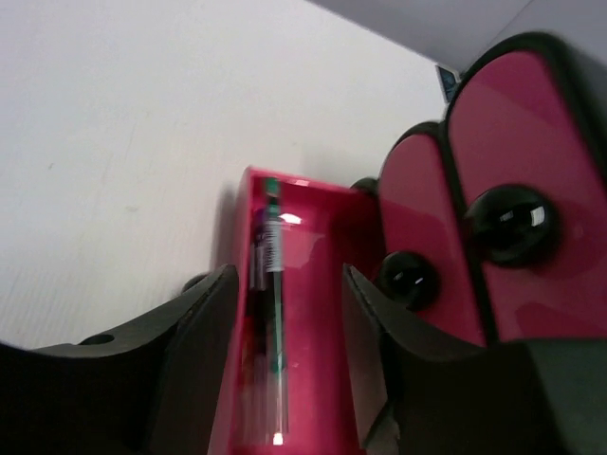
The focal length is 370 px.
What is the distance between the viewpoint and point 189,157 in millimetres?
264

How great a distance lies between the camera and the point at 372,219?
0.27 meters

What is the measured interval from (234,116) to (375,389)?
264 mm

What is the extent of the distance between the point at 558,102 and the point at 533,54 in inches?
1.09

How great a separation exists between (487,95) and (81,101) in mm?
247

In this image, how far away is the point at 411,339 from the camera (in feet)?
0.26

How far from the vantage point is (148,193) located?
23.9cm

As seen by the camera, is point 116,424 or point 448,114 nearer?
point 116,424

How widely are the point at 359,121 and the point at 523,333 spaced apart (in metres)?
0.28

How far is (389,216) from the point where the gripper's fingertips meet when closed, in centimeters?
9.2

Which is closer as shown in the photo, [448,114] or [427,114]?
[448,114]

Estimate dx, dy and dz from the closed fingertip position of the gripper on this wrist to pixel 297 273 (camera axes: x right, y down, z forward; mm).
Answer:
(2, 11, 103)

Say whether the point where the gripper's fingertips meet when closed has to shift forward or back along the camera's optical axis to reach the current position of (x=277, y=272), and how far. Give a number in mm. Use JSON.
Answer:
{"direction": "forward", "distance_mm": 78}

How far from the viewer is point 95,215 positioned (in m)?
0.22

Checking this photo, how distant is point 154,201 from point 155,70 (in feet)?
0.39

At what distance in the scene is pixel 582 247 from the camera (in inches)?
4.52

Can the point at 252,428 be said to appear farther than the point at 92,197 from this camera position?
No

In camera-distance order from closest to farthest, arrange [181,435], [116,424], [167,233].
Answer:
[116,424] < [181,435] < [167,233]

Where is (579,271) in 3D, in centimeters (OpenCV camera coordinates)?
(8.6, 1.2, 11.4)

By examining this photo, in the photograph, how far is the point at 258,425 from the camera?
0.19m

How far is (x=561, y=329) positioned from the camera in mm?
115

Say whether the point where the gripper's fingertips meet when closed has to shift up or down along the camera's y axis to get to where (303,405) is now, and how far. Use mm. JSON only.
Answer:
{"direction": "down", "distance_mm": 83}

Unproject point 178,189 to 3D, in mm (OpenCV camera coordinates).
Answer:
(-84, -30, 250)

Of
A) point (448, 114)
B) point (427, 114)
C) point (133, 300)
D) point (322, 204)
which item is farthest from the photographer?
point (427, 114)

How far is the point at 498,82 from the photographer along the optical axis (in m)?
0.16

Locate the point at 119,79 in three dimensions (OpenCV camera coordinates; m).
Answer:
(-0.135, -0.112, 0.268)
